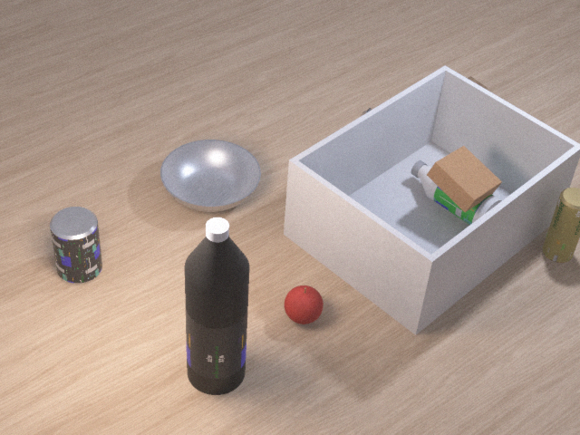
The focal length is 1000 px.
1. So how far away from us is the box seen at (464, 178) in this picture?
5.6 feet.
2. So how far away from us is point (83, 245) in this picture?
5.2 feet.
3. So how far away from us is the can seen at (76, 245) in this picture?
5.1 feet.
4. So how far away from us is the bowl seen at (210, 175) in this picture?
6.0 feet.
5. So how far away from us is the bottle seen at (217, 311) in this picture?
4.4 feet.
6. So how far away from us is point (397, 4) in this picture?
7.5 feet.
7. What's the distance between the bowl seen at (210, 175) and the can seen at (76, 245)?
1.1 feet.
